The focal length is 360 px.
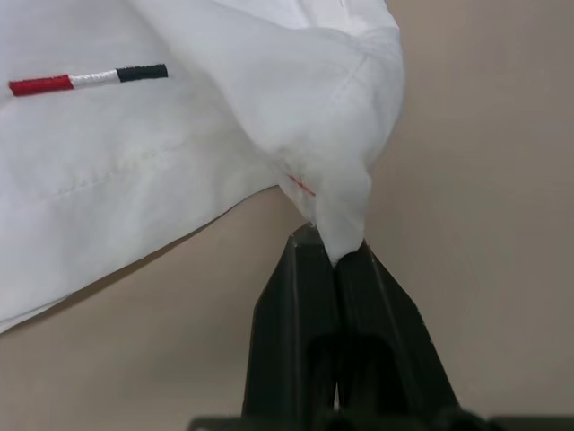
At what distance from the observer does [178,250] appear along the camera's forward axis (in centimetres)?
11.3

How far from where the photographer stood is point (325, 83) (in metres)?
0.086

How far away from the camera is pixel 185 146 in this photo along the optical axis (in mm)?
115

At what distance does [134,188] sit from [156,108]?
0.029m

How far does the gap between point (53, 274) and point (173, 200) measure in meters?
0.039

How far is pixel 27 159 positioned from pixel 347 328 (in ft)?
0.349

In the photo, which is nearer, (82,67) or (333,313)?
(333,313)

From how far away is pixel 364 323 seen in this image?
6.1 centimetres

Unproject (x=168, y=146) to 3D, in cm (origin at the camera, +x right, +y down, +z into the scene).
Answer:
(-3.9, -2.3, 11.5)

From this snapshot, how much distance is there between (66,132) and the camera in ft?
0.364

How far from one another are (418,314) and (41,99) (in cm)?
12.8

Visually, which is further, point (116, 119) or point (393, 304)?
point (116, 119)

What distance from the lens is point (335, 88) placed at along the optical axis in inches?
3.37

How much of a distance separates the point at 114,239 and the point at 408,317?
0.086m

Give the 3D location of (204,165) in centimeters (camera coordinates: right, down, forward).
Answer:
(-2.7, -1.7, 11.4)

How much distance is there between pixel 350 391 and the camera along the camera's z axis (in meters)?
0.066

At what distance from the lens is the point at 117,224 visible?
4.22 inches

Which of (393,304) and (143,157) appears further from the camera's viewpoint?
(143,157)

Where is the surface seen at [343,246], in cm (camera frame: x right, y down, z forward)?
(1.1, 0.6, 7.2)

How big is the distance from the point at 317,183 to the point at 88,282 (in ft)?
0.249

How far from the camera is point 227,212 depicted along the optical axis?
114mm
